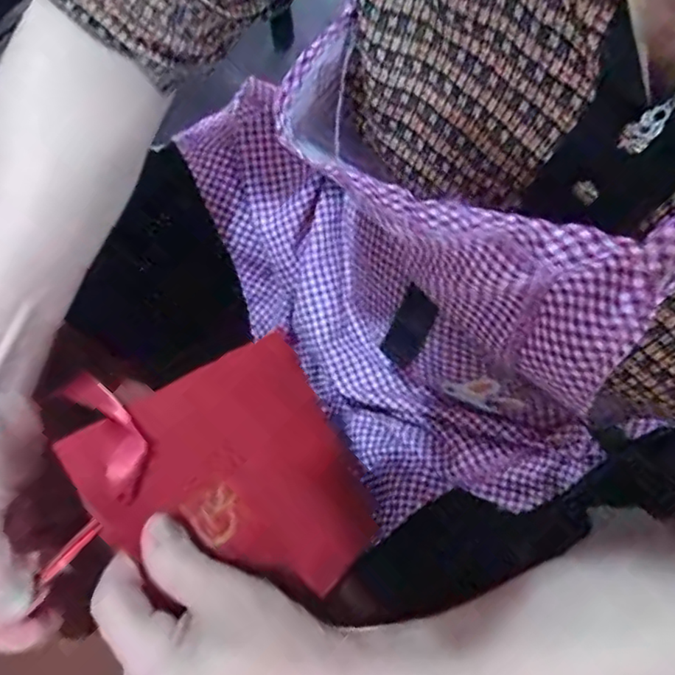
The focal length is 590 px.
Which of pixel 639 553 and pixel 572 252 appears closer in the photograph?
pixel 572 252

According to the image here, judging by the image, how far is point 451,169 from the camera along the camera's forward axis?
262mm

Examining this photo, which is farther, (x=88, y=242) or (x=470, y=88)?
(x=88, y=242)

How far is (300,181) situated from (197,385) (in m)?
0.193

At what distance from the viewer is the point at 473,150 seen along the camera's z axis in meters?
0.250

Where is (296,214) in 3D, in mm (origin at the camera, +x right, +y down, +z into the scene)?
(-31, -94, 449)

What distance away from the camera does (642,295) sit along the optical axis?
0.210 metres

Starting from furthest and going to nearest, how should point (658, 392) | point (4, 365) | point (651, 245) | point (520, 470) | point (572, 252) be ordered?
point (520, 470) > point (4, 365) > point (658, 392) > point (572, 252) > point (651, 245)

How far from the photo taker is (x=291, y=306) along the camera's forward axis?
19.07 inches

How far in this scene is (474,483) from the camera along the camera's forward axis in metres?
0.411

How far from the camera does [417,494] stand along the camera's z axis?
41.7cm

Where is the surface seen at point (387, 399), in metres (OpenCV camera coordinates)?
(0.038, 0.047, 0.447)

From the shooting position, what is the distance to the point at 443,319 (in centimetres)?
38.0

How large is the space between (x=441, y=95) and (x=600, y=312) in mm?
112

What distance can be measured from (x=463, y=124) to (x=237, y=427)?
0.199 m

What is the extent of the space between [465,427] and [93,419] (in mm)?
248

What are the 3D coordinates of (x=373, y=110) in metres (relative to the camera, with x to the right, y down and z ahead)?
(0.016, -0.104, 0.270)

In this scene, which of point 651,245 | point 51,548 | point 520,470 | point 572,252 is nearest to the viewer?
point 651,245

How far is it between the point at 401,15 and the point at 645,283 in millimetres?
138

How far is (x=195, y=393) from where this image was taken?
32.6cm

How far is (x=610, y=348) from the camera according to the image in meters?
0.238

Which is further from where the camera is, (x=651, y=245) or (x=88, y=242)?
(x=88, y=242)

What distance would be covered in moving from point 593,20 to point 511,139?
60 millimetres
